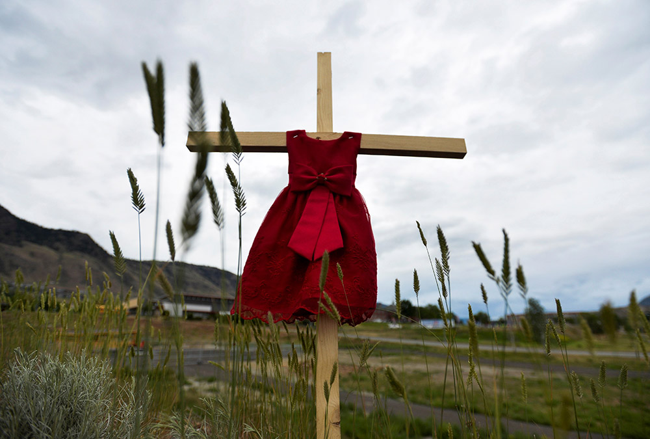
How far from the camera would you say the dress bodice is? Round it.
1.3 m
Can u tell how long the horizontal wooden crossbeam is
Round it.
0.9 m
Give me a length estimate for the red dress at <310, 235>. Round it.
0.6 m
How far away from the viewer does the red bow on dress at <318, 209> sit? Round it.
1.2 m
